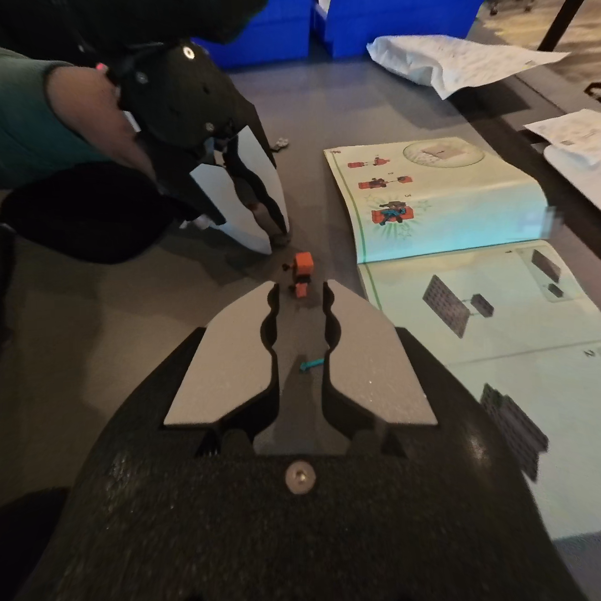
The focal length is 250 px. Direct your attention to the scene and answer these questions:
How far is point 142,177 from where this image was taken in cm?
28.8

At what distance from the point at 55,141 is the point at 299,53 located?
17.54 inches

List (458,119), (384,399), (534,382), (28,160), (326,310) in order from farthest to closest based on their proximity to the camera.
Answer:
(458,119) > (28,160) > (534,382) > (326,310) > (384,399)

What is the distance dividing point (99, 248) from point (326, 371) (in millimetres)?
266

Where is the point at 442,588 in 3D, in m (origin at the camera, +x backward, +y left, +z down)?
(-0.037, -0.021, 0.043)

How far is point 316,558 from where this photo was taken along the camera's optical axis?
4.0 centimetres

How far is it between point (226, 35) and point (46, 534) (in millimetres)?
261

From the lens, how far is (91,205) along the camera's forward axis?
26.4 cm

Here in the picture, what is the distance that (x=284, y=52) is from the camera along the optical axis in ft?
1.470

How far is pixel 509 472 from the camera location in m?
0.054

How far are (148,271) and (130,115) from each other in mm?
126

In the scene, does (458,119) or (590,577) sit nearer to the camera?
(590,577)

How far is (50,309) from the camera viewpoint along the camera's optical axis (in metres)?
0.222

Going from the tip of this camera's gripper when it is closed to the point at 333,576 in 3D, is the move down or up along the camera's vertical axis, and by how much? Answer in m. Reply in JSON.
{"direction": "down", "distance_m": 0.050}

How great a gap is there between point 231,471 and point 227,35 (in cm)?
16.1

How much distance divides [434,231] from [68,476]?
0.327 meters

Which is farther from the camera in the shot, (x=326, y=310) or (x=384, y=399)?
(x=326, y=310)

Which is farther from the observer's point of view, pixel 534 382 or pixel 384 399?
pixel 534 382

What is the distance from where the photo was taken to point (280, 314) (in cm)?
21.3

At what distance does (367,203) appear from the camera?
23.9cm

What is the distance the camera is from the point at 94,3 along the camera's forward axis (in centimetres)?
12.1

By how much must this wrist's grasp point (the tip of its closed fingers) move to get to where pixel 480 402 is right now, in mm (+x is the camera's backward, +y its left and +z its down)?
(-28, -123, 78)

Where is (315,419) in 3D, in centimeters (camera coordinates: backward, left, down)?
(-17.2, -1.0, 8.2)

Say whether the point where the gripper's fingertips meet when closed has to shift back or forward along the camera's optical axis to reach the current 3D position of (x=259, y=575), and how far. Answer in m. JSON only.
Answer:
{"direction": "back", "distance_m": 0.106}

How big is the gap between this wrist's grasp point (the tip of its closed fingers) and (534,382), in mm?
180

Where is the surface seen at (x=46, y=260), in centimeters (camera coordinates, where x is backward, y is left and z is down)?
(-25.0, 25.2, -3.9)

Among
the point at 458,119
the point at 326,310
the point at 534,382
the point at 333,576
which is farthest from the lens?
the point at 458,119
